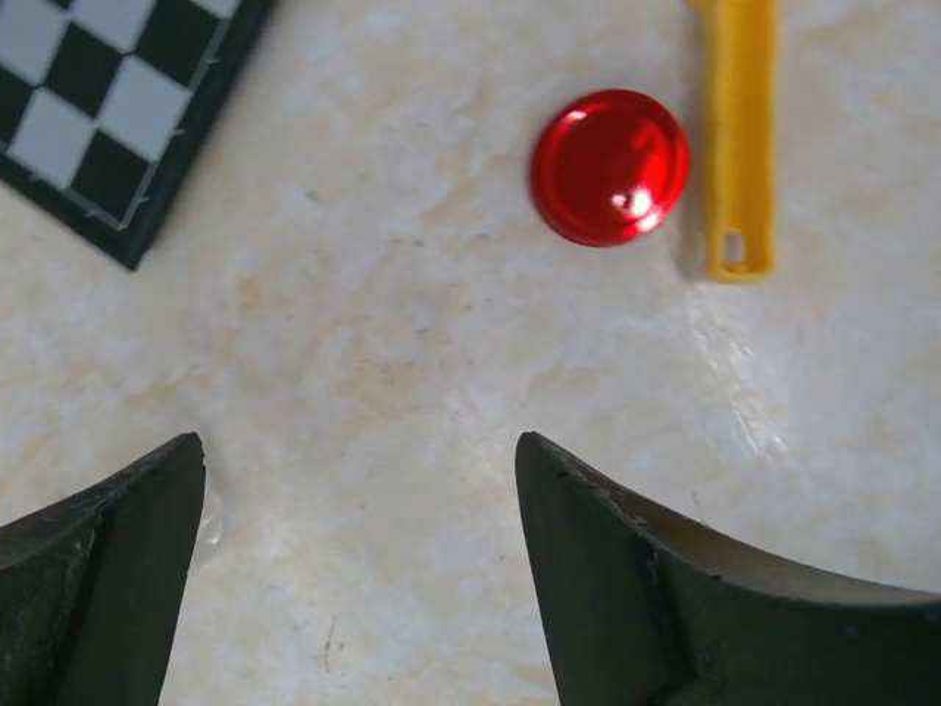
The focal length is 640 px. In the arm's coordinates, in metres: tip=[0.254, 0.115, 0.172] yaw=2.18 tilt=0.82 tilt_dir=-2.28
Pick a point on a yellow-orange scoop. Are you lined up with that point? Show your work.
Yellow-orange scoop: at (741, 77)
Spot straight below the gripper: (452, 374)
Gap right in the image ≈ 0.112 m
Gap up in the image ≈ 0.120 m
Image right, in the arm's axes = (cos(yaw), sin(yaw)) = (cos(2.18), sin(2.18)) = (-0.572, 0.820)
Image up, in the arm's axes = (-sin(yaw), cos(yaw)) = (-0.820, -0.572)
Move = gap right * image right + gap up * image up = 0.112 * (-0.572, 0.820) + 0.120 * (-0.820, -0.572) = (-0.162, 0.023) m
New position = tip + move = (0.254, 0.115) + (-0.162, 0.023) = (0.092, 0.138) m
Length of the move = sqrt((-0.162)^2 + 0.023^2) = 0.164 m
Lined up (within 0.02 m)? 0.164 >= 0.02, so no
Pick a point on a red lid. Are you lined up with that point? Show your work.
Red lid: at (612, 147)
Spot straight below the gripper: (452, 374)
Gap right in the image ≈ 0.067 m
Gap up in the image ≈ 0.097 m
Image right, in the arm's axes = (cos(yaw), sin(yaw)) = (cos(2.18), sin(2.18)) = (-0.572, 0.820)
Image up, in the arm's axes = (-sin(yaw), cos(yaw)) = (-0.820, -0.572)
Move = gap right * image right + gap up * image up = 0.067 * (-0.572, 0.820) + 0.097 * (-0.820, -0.572) = (-0.118, -0.001) m
New position = tip + move = (0.254, 0.115) + (-0.118, -0.001) = (0.136, 0.114) m
Length of the move = sqrt((-0.118)^2 + (-0.001)^2) = 0.118 m
Lined up (within 0.02 m)? 0.118 >= 0.02, so no
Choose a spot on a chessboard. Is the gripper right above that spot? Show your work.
Chessboard: at (71, 88)
Spot straight below the gripper: (452, 374)
Gap right in the image ≈ -0.179 m
Gap up in the image ≈ 0.135 m
Image right, in the arm's axes = (cos(yaw), sin(yaw)) = (cos(2.18), sin(2.18)) = (-0.572, 0.820)
Image up, in the arm's axes = (-sin(yaw), cos(yaw)) = (-0.820, -0.572)
Move = gap right * image right + gap up * image up = -0.179 * (-0.572, 0.820) + 0.135 * (-0.820, -0.572) = (-0.008, -0.224) m
New position = tip + move = (0.254, 0.115) + (-0.008, -0.224) = (0.246, -0.109) m
Length of the move = sqrt((-0.008)^2 + (-0.224)^2) = 0.224 m
Lined up (within 0.02 m)? 0.224 >= 0.02, so no
